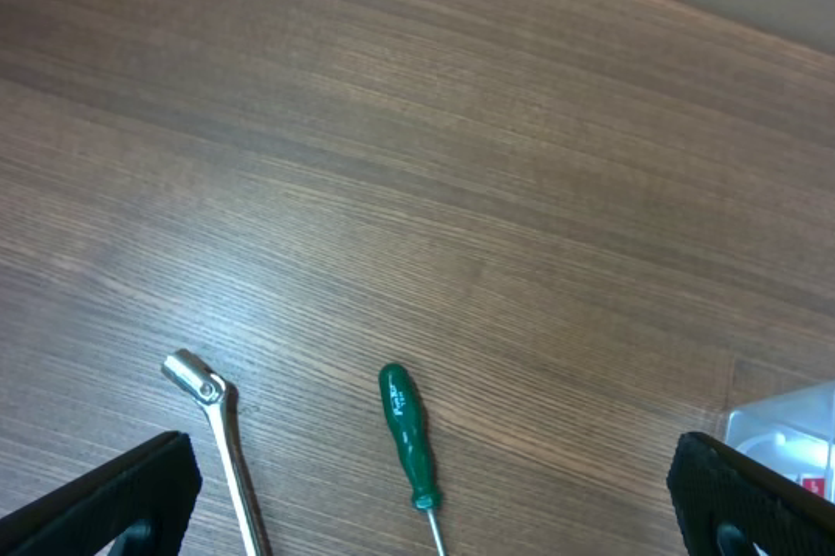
Where is the green screwdriver left-right relative to the gripper fingers, and how far? I need it in millimetres. 19 left
How much reach is still needed along the approach axis to get level with the green screwdriver? I need it in millimetres. Digits only. 133
